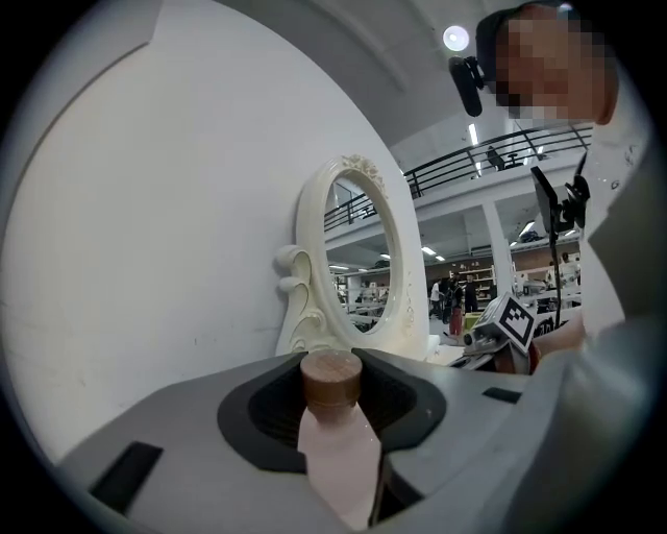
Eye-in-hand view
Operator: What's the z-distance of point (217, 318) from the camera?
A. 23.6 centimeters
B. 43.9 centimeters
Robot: A.
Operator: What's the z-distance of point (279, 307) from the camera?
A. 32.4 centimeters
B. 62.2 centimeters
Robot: A.
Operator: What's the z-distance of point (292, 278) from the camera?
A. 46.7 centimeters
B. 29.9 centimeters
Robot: B.
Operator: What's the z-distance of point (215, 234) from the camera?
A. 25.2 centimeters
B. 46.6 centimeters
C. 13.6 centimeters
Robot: A.
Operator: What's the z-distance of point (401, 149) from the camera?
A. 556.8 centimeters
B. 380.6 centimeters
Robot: B.
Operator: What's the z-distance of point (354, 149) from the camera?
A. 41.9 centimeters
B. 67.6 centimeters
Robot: B.
